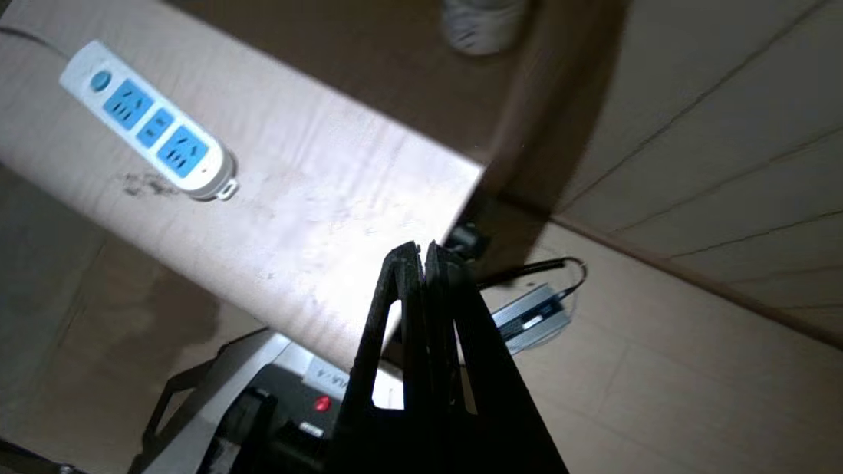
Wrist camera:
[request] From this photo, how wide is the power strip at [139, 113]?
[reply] approx. 5.3 cm
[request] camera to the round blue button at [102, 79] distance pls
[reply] approx. 45.3 cm
